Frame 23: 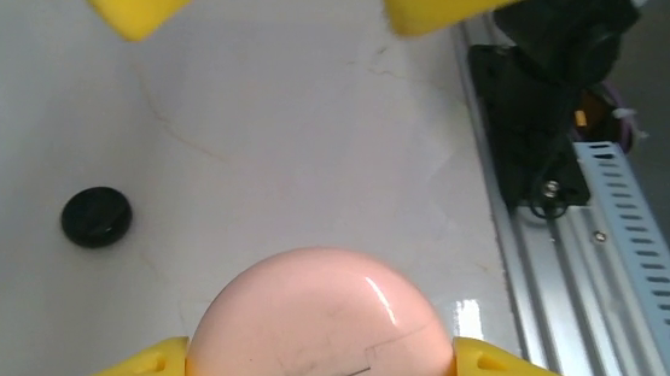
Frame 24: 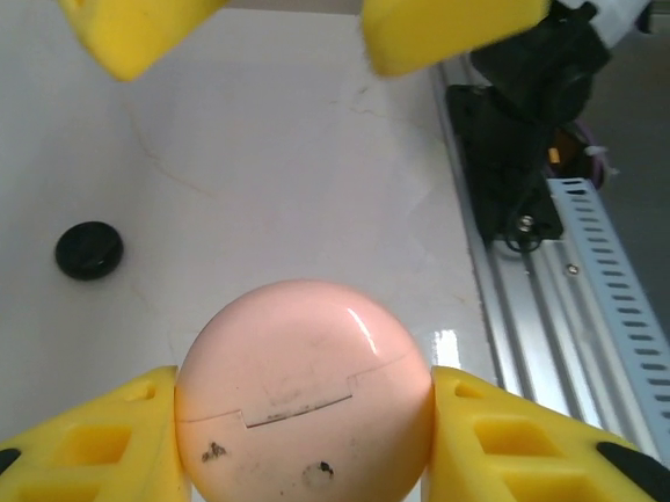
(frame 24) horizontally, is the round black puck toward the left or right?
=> left
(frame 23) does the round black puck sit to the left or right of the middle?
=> left
